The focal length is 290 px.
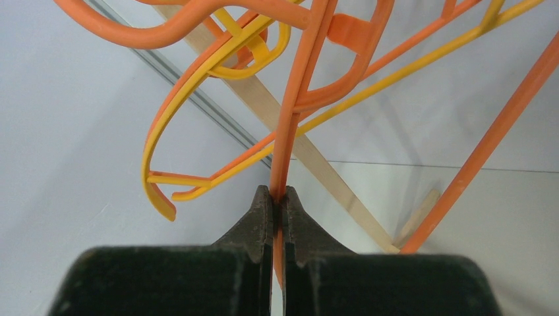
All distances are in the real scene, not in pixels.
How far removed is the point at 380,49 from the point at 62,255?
66.8 centimetres

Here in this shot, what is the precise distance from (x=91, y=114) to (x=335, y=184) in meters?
0.512

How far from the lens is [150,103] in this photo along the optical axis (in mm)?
647

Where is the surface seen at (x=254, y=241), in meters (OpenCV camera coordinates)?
(-0.008, 0.023, 0.078)

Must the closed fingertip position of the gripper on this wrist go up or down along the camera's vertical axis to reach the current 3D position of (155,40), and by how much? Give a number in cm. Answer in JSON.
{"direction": "up", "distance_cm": 5.7}

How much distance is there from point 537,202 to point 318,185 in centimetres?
41.7

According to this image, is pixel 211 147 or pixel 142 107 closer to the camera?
pixel 142 107

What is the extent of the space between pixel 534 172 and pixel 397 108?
244 millimetres

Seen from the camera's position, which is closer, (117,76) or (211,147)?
(117,76)

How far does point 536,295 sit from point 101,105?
79.4cm

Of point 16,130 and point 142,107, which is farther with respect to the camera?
point 142,107

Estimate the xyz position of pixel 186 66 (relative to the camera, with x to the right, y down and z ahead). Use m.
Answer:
(-0.213, -0.205, 0.635)

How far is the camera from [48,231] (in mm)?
526

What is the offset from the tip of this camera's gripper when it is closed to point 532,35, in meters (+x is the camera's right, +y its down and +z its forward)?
(0.264, -0.146, 0.146)

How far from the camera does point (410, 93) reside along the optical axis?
0.433m

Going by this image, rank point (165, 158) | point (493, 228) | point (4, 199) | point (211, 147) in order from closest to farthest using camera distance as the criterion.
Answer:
point (493, 228)
point (4, 199)
point (165, 158)
point (211, 147)

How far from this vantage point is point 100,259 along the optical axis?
3.3cm

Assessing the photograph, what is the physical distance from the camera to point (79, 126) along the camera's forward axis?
554mm

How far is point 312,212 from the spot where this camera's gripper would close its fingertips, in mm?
553

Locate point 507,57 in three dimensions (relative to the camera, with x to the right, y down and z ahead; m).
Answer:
(0.260, -0.116, 0.325)

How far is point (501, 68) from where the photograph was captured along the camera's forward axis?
1.110 feet

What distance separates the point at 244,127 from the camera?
78.4cm

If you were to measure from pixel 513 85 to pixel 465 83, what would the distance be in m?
0.051

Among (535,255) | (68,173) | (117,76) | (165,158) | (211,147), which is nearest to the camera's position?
(535,255)

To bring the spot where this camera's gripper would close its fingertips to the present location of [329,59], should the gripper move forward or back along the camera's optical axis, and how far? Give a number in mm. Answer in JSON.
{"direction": "forward", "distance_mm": 294}

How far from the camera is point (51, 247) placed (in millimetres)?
530

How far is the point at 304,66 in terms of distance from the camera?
10.0 centimetres
